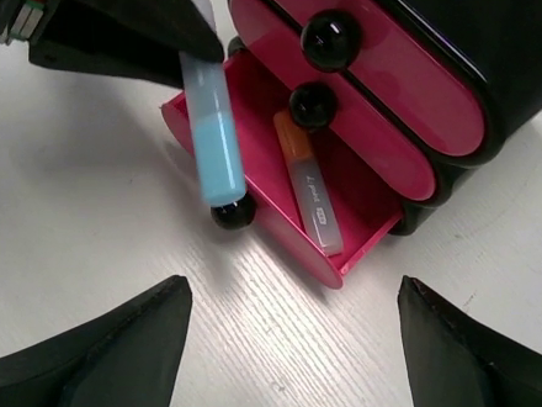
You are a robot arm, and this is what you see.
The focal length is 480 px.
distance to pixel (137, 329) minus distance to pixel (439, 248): -0.262 meters
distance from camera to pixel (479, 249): 0.373 meters
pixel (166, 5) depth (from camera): 0.239 meters
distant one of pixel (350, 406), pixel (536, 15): pixel (350, 406)
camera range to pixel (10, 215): 0.358 meters
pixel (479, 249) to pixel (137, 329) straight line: 0.330 meters
